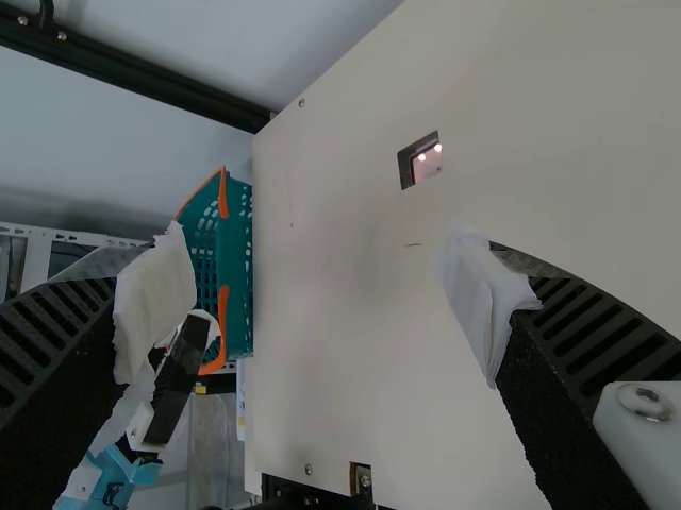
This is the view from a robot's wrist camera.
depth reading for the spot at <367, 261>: 53 cm.
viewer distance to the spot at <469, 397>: 40 cm.
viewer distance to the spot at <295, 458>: 60 cm.
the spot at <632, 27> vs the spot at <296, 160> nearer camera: The spot at <632, 27>.
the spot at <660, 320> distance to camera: 30 cm.
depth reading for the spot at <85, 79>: 71 cm.
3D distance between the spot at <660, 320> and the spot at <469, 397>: 18 cm.
